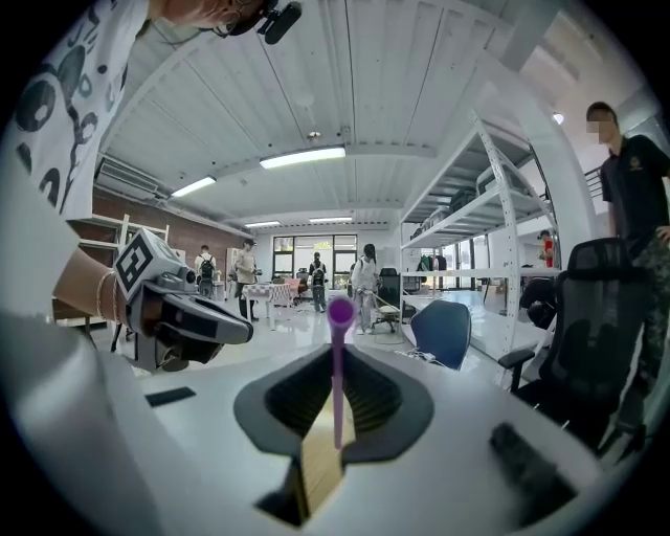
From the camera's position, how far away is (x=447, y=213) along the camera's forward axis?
130.4 cm

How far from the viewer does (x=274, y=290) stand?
2733 millimetres

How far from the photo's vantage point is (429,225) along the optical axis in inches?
65.26

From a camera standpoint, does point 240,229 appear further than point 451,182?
Yes

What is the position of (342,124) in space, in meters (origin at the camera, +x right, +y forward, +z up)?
(0.066, 1.656, 1.888)

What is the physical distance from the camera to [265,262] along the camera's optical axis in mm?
4736

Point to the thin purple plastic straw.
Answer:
(338, 394)

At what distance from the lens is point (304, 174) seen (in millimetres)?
2795

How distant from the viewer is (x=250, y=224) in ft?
14.823

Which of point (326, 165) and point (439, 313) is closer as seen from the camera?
point (439, 313)

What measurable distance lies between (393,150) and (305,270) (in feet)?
12.176

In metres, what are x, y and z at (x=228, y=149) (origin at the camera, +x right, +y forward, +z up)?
(-1.730, 1.864, 1.883)

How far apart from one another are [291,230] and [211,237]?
275.8 cm

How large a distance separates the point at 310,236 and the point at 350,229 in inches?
47.88

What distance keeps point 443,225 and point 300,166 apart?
2560mm

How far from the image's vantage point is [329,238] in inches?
182.05

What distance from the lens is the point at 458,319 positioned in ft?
2.657

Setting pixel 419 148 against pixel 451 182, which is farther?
pixel 419 148
